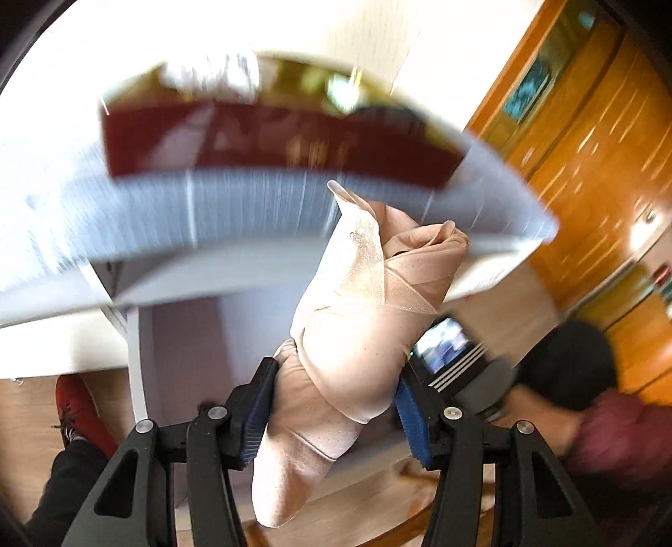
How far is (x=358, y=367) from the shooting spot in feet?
0.307

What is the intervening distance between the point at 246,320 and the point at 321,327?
35.1 centimetres

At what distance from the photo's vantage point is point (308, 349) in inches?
3.97

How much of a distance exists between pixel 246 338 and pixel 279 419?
33.3cm

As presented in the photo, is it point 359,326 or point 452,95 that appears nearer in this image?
point 359,326

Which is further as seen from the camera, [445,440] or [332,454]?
[332,454]

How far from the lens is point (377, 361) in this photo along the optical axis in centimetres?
9.5

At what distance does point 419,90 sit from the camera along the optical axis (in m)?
0.568

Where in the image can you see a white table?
(252, 219)

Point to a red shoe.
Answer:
(80, 412)

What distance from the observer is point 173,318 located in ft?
1.199

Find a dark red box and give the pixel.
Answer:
(273, 139)

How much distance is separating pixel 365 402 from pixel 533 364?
12.5cm

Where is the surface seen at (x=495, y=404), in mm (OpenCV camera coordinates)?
(103, 82, 128)

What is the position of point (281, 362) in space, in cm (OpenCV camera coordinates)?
(-2.3, 3.8, 10.6)

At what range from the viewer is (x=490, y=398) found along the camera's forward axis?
13.1cm

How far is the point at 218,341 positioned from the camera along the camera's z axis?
0.372 m

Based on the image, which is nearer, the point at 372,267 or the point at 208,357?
the point at 372,267

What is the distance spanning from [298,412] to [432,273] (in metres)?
0.078

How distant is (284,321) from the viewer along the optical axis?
44.0cm
